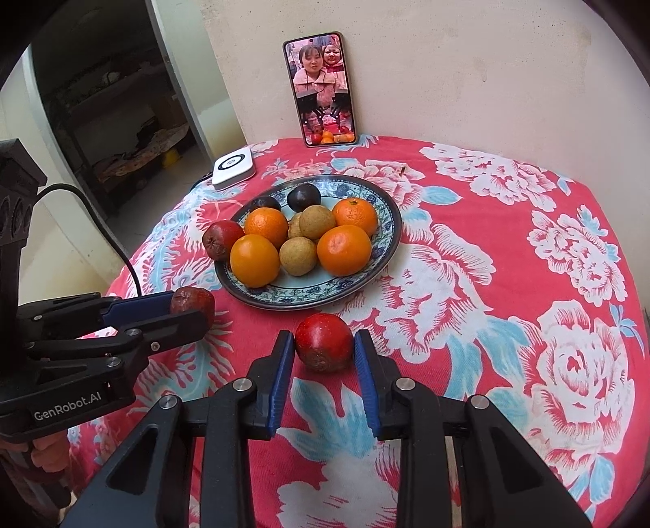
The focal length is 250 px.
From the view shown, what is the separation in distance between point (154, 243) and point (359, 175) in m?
0.254

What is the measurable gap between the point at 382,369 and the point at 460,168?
0.809ft

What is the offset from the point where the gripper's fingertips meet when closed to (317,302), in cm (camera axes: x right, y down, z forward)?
(-0.6, -1.9, 1.7)

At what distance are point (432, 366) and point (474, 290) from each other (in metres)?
0.060

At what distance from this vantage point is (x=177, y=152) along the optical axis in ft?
7.385

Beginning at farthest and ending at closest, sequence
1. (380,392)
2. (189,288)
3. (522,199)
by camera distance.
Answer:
(522,199)
(189,288)
(380,392)

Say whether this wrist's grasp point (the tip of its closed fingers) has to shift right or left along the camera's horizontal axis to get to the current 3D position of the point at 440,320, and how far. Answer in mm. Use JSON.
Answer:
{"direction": "right", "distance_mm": 67}

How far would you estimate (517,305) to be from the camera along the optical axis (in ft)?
0.418

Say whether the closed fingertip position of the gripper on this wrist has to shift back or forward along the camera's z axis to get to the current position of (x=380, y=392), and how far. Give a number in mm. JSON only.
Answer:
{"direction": "back", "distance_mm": 54}

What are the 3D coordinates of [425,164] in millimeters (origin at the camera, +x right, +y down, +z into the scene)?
(110, -121, 243)

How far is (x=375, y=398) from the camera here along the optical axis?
0.075 metres

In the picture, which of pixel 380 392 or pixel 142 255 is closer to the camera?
pixel 380 392

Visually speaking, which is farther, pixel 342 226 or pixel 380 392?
pixel 342 226

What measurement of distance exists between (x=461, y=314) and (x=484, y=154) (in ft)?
0.785

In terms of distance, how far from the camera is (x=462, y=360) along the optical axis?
4.62 inches

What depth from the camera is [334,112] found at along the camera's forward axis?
0.905 ft

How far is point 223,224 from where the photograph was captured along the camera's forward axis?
171mm

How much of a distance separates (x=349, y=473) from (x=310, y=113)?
36.5 centimetres

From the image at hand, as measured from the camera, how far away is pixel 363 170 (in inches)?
9.91

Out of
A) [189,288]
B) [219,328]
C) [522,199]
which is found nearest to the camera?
[189,288]

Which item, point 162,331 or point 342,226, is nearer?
point 162,331

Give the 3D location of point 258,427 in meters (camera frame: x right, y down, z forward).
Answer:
(-0.021, 0.047, 0.064)

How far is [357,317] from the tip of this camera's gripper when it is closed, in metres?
0.028

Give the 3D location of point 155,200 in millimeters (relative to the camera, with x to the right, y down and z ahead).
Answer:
(-1469, -624, 1723)

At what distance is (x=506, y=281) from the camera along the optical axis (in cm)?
14.0

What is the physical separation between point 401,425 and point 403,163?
252 mm

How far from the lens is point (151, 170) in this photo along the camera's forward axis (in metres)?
2.183
